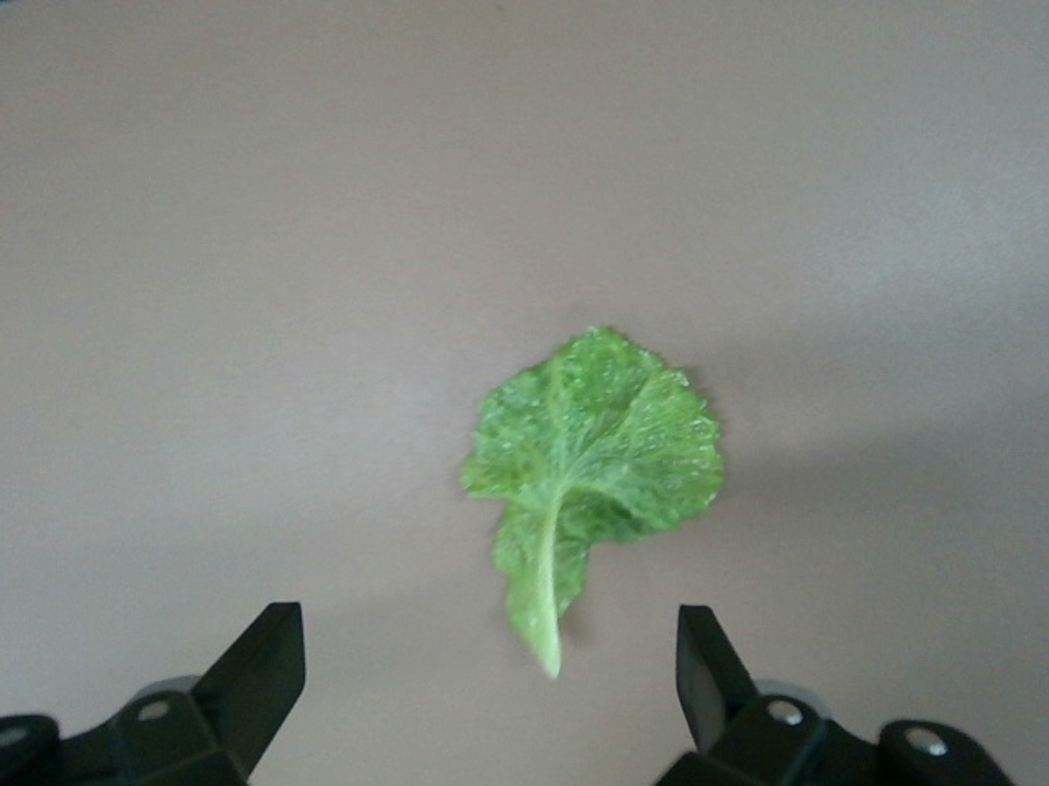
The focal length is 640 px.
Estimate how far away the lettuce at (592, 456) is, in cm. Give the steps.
Physical span ~ 14.1 cm
Edges: (495, 564), (673, 367)
Span in the image = sqrt((673 - 495)**2 + (564 - 367)**2) = 266 px
Depth = focal length * physical span / span in the image = 640 * 14.1 / 266 = 33.9 cm
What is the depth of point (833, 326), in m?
0.320
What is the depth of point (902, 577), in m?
0.318
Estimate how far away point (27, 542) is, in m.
0.386
